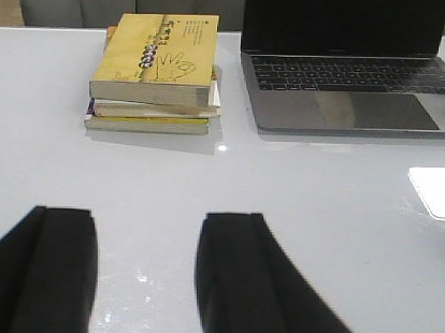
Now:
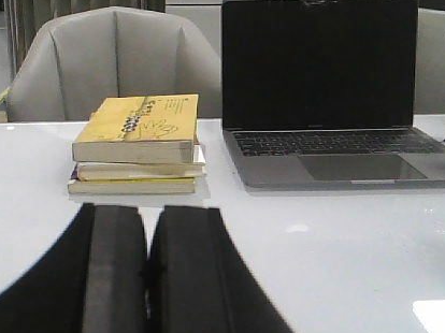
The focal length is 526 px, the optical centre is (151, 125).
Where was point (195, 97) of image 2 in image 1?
[215, 19]
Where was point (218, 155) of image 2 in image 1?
[234, 84]
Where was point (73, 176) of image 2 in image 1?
[90, 111]
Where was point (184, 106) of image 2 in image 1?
[203, 33]
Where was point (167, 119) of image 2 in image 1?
[185, 52]
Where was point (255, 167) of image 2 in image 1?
[270, 105]
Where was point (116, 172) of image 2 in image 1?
[132, 110]
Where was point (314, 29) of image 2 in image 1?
out of view
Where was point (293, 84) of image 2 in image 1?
[320, 7]
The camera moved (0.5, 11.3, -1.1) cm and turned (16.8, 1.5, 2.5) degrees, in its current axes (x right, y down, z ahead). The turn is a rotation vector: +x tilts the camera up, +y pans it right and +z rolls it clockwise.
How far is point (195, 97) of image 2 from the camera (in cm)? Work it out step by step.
Same point in image 1: (215, 19)
Lens distortion: small
Without the rotation = (215, 19) rotated by (-16.8, -1.5, -2.5) degrees = (199, 172)
Shift in y = 172 − 97 = 75 px
Pixels from centre = 172 − 125 = 47 px
Depth = (focal length × move down − pixels from centre × move ahead) / shift = (526 × 11.3 − 47 × (-1.1)) / 75 = (5943.8 − (-51.7)) / 75 = 5995.5 / 75 = 79.9 cm
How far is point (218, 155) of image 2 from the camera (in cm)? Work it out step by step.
Same point in image 1: (234, 84)
Lens distortion: small
Without the rotation = (234, 84) rotated by (-16.8, -1.5, -2.5) degrees = (223, 237)
Shift in y = 237 − 155 = 82 px
Pixels from centre = 237 − 125 = 112 px
Depth = (focal length × move down − pixels from centre × move ahead) / shift = (526 × 11.3 − 112 × (-1.1)) / 82 = (5943.8 − (-123.2)) / 82 = 6067 / 82 = 74.0 cm
